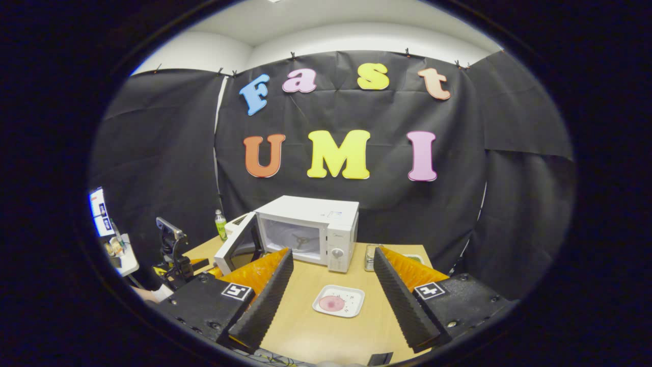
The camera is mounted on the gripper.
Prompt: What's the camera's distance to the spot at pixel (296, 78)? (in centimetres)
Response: About 88.8 centimeters.

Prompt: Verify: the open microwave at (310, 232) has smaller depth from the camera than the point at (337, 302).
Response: No

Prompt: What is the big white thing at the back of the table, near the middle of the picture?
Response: A microwave oven

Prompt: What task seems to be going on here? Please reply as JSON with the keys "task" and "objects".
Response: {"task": "apparently moving a dish into or out of an open microwave", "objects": ["microwave", "dish", "gripper"]}

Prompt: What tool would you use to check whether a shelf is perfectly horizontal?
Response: A spirit level

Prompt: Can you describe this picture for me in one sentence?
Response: A fisheye view from between two gripper fingers shows a wooden table with a white appliance and a small dish on it, in front of a black cloth backdrop with colourful letters.

